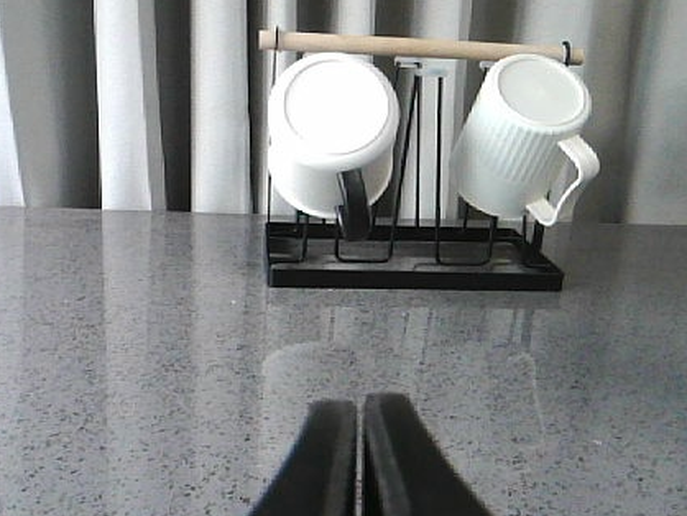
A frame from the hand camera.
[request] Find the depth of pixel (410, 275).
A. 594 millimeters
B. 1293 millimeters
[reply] A.
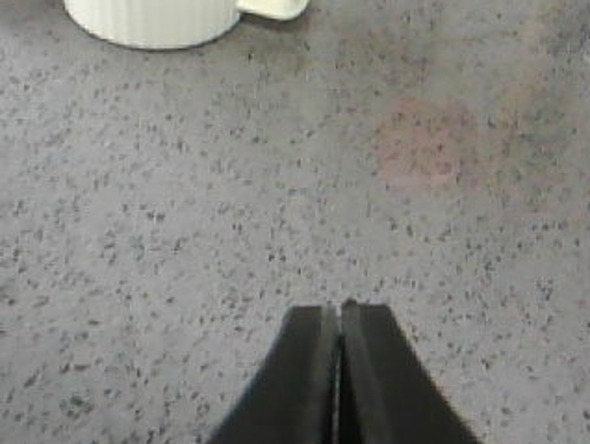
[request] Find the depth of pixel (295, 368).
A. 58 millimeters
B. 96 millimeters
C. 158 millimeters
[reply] B.
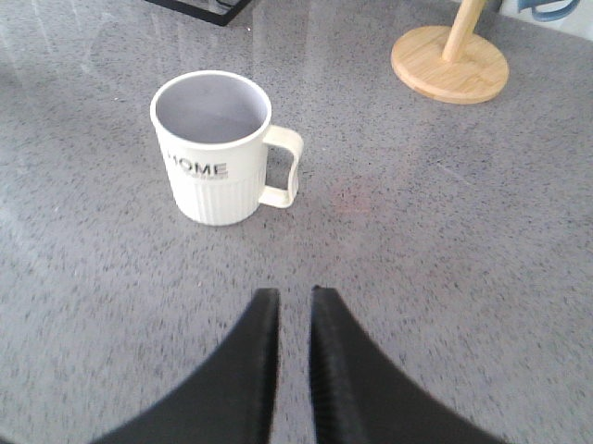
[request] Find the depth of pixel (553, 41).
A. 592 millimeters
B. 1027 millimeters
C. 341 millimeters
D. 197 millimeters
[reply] A.
